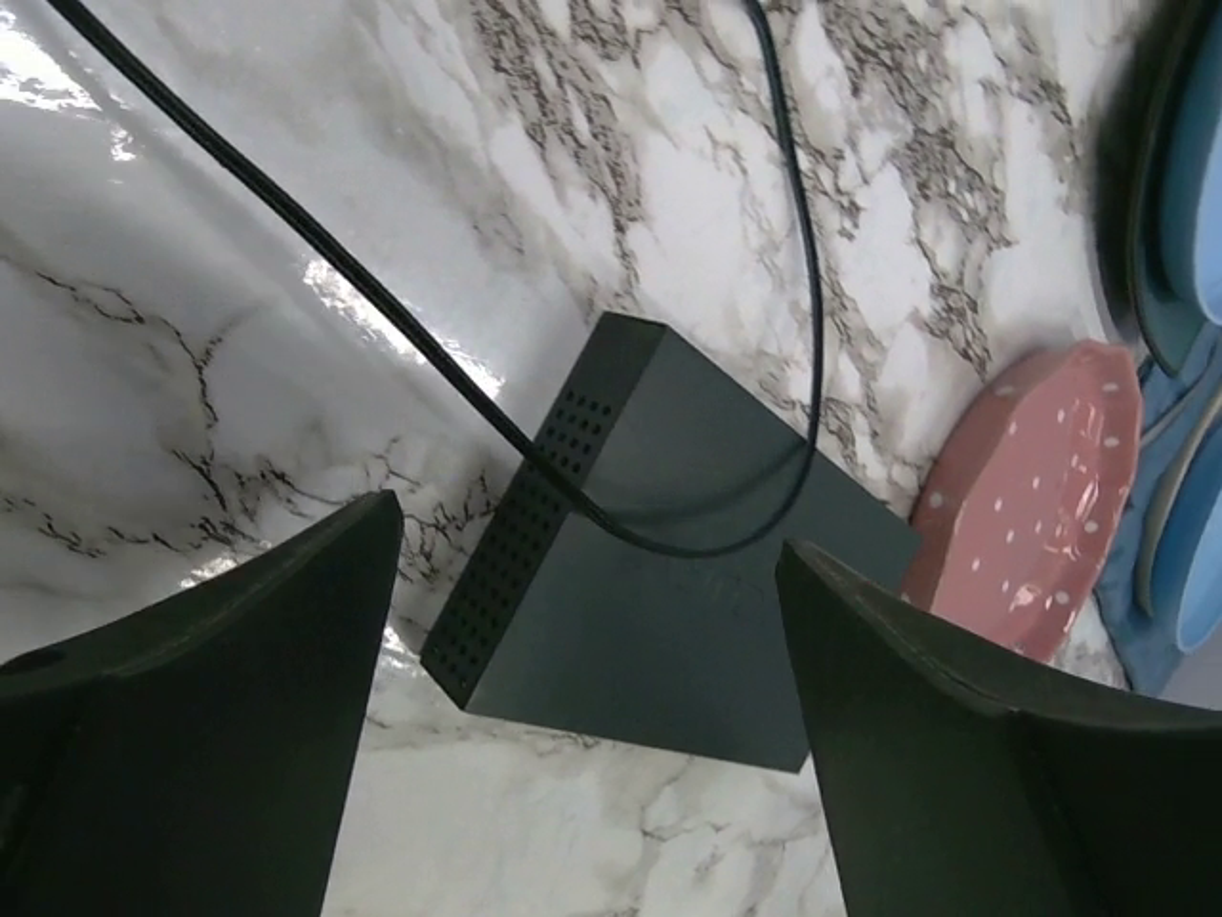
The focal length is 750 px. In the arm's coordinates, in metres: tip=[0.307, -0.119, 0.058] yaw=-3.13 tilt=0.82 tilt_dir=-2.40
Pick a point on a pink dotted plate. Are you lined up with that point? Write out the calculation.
Pink dotted plate: pixel (1016, 516)
Spot straight below the gripper: (476, 494)
Offset right in the image ≈ 0.278 m
Offset up in the image ≈ -0.081 m
Image right, in the arm's axes = (cos(yaw), sin(yaw)) = (cos(-3.13), sin(-3.13)) = (-1.000, -0.012)
Image up, in the arm's axes = (-sin(yaw), cos(yaw)) = (0.012, -1.000)
Move = offset right × image right + offset up × image up = 0.278 × (-1.000, -0.012) + (-0.081) × (0.012, -1.000) = (-0.279, 0.078) m
Goal = tip + move = (0.307, -0.119) + (-0.279, 0.078) = (0.028, -0.041) m
Distance to move = √((-0.279)² + 0.078²) = 0.290 m
Lined up (within 0.02 m)? 0.290 ≥ 0.02, so no
